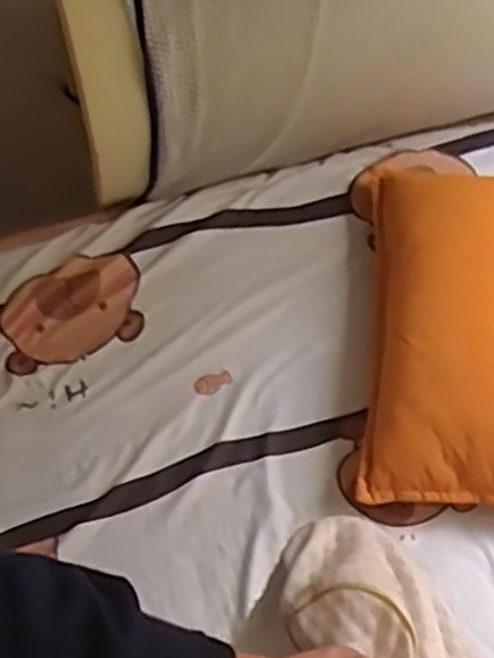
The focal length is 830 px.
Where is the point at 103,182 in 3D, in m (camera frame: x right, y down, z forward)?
(-0.200, -0.204, 1.175)

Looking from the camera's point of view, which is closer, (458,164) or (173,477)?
(173,477)

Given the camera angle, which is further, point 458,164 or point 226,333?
point 458,164

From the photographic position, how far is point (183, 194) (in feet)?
4.153

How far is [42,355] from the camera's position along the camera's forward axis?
1.159 meters

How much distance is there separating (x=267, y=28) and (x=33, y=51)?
0.399 metres

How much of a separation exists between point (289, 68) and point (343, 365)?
0.397m

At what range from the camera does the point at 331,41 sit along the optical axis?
109.9 centimetres

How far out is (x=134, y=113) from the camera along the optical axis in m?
1.103

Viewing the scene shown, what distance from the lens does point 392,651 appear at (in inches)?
22.66

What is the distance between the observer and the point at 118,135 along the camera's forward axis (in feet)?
3.673

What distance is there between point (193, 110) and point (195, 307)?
0.276m

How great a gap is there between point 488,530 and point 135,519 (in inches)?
17.85

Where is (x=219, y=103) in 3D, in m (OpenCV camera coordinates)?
(-0.035, -0.287, 1.077)

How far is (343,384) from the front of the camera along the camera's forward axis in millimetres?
1142

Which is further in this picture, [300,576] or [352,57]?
[352,57]

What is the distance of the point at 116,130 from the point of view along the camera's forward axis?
1115 mm

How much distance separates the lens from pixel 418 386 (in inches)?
41.05

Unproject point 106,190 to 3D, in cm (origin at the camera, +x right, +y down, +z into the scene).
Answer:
(-20.1, -19.7, 119.9)

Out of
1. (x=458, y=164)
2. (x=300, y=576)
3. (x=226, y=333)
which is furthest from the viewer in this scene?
(x=458, y=164)

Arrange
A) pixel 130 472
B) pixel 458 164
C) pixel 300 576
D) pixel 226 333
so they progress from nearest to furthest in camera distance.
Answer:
pixel 300 576, pixel 130 472, pixel 226 333, pixel 458 164

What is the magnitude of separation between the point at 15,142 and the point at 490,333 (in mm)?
807

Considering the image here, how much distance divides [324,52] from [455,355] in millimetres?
434
